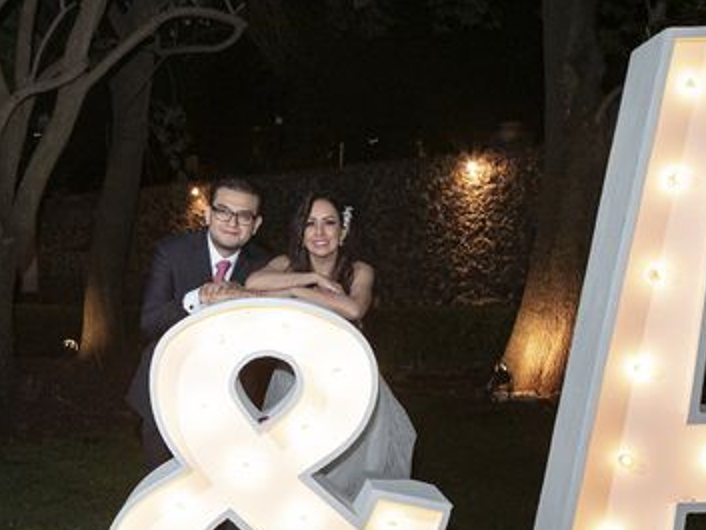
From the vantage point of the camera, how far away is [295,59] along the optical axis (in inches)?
722

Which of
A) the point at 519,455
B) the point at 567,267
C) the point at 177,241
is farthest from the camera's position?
the point at 567,267

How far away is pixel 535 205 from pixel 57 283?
565 inches

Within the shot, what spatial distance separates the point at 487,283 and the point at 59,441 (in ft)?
30.0

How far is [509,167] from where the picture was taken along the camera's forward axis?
18.4 metres

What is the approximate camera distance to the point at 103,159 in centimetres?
3659

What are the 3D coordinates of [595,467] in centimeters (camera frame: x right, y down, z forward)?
(94, 79, 484)

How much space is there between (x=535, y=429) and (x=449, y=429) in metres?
0.81

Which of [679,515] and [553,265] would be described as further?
[553,265]

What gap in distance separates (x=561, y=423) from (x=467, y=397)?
935 centimetres

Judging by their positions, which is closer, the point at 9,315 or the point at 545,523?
the point at 545,523

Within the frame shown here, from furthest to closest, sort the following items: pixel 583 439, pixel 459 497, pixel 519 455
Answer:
pixel 519 455, pixel 459 497, pixel 583 439

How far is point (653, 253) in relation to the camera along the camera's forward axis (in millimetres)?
4906

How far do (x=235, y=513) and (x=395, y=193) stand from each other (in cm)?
1591

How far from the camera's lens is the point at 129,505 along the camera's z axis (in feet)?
15.3

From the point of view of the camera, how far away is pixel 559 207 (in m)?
14.0

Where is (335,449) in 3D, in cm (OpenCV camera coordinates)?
(-7, 72, 476)

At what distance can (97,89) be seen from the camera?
27174 millimetres

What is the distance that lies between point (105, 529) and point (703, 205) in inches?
170

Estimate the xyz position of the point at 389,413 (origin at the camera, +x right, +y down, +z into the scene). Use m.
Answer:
(0.17, 0.71, 5.88)

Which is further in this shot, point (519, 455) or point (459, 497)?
point (519, 455)

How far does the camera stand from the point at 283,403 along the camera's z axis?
479cm

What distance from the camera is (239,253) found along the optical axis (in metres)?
5.82
